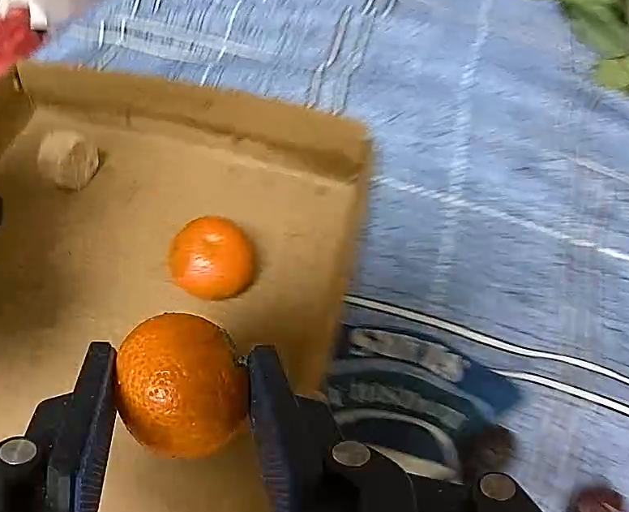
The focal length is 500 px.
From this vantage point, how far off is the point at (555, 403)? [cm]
Estimated at 19.1 cm.
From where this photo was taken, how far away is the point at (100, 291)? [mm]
196 mm.
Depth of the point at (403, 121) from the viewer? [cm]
26.6 cm or so.
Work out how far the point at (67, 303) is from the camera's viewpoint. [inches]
That's 7.5 in.
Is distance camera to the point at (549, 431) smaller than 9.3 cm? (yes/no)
No.
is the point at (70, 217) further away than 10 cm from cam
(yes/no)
Yes.
